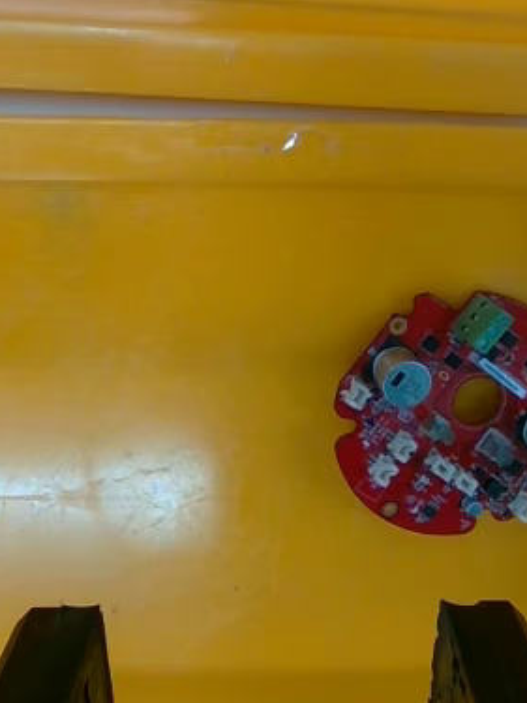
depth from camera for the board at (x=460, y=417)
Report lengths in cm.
about 26.6 centimeters
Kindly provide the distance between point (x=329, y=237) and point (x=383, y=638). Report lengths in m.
about 0.178 meters
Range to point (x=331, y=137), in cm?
about 16.0 centimeters
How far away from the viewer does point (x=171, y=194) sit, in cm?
about 23.0 centimeters
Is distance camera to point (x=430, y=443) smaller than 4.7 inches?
no
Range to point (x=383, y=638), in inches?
about 12.5 inches
